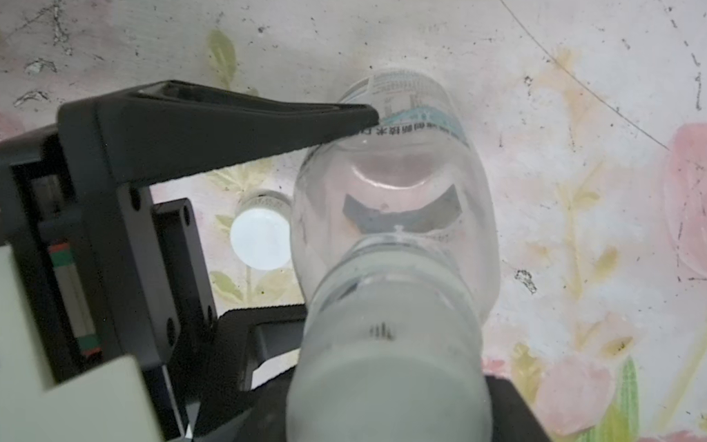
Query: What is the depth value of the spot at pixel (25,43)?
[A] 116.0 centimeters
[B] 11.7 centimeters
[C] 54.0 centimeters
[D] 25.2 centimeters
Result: [D] 25.2 centimeters
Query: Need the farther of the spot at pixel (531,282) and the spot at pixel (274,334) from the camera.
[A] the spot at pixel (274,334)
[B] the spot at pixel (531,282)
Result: [B] the spot at pixel (531,282)
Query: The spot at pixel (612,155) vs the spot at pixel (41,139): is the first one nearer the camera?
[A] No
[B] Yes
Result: [A] No
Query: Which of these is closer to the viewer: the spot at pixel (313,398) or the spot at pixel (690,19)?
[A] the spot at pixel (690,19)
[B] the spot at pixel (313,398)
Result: [B] the spot at pixel (313,398)
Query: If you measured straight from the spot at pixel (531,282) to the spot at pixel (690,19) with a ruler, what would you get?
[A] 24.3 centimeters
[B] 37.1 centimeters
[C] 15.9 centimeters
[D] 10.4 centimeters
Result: [C] 15.9 centimeters
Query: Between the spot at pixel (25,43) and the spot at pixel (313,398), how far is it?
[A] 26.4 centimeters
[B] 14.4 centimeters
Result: [A] 26.4 centimeters
